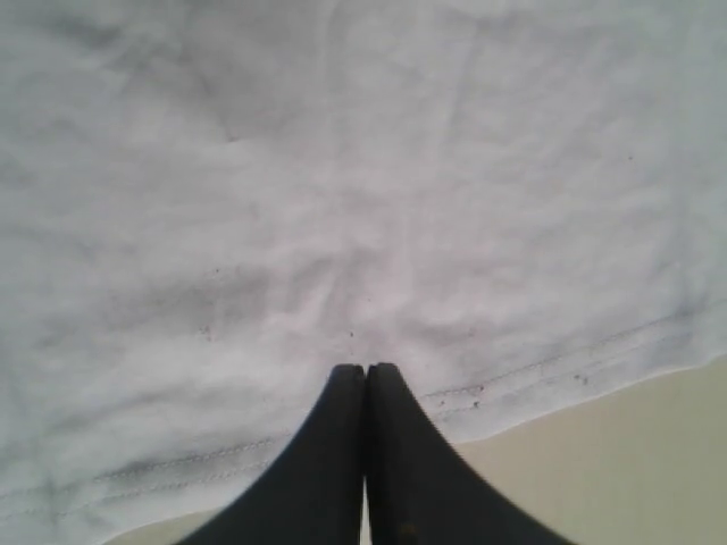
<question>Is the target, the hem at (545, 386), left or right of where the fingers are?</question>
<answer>right</answer>
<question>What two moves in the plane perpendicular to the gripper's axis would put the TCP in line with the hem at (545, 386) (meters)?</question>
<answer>right 0.066 meters, then down 0.044 meters</answer>
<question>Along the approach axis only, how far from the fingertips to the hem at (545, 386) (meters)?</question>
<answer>0.073 meters</answer>
